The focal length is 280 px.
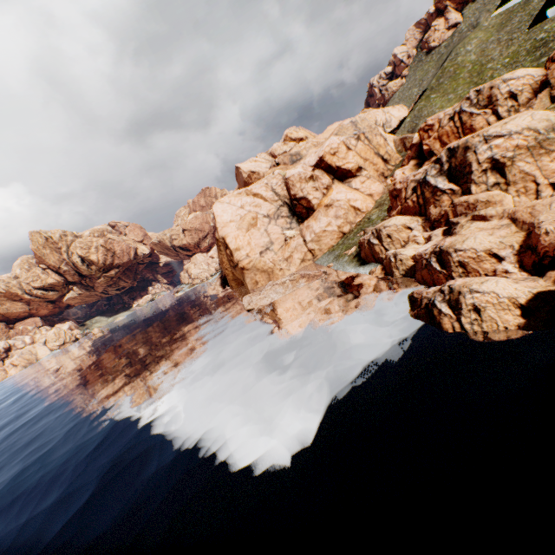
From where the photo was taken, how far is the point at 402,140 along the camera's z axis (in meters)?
67.4

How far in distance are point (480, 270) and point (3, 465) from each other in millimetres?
45367

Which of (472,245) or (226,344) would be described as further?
(226,344)

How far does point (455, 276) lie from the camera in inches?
777

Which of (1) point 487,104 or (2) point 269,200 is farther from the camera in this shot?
(2) point 269,200

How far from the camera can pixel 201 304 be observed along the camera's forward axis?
6300 centimetres

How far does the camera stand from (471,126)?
43.6 meters

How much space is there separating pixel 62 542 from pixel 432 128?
66787 millimetres

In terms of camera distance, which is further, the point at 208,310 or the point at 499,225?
the point at 208,310

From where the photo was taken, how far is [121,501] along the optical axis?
15.1 metres

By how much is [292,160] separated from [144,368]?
5626 centimetres

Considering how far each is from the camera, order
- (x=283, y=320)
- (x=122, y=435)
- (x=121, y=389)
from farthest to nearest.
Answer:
(x=121, y=389), (x=283, y=320), (x=122, y=435)

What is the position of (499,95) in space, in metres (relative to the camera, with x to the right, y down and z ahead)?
(32.86, -26.84, 41.00)

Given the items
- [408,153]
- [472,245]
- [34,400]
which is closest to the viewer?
[472,245]

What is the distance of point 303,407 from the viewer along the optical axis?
15.7 meters

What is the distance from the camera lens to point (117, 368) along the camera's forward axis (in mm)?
42781

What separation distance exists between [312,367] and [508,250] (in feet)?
48.3

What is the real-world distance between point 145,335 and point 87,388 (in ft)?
64.8

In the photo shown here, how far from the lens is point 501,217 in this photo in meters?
20.9

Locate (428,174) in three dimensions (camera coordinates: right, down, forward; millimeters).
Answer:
(15567, -10571, 28547)

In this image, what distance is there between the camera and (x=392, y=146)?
227 feet

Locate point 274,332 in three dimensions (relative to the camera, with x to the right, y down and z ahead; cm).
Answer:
(-31, 559, 2817)

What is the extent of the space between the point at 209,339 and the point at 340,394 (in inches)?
934
